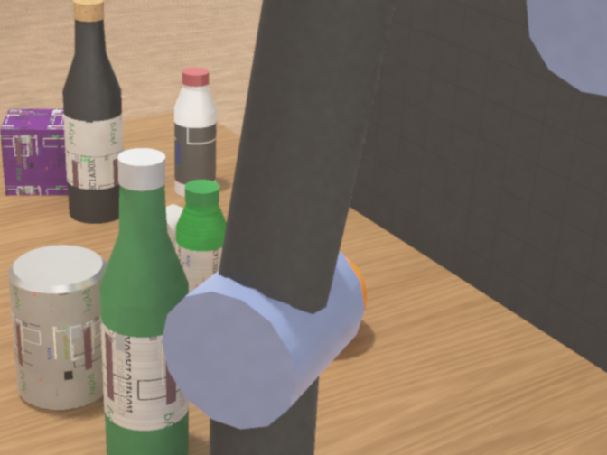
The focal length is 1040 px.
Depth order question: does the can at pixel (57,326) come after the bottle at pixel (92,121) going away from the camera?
nope

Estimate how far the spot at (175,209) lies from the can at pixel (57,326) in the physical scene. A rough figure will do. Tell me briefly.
~0.31 m

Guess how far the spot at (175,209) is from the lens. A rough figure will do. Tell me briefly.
1.05 m.

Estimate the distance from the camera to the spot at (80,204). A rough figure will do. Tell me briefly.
1.09 m or so.

